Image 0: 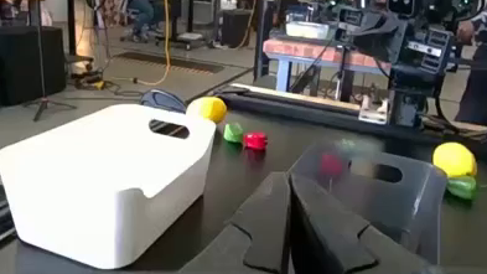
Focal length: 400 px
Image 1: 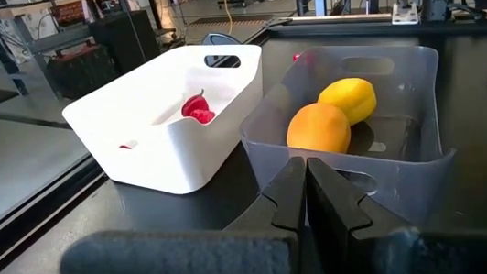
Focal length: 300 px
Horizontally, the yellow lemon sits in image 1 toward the right.
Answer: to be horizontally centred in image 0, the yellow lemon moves left.
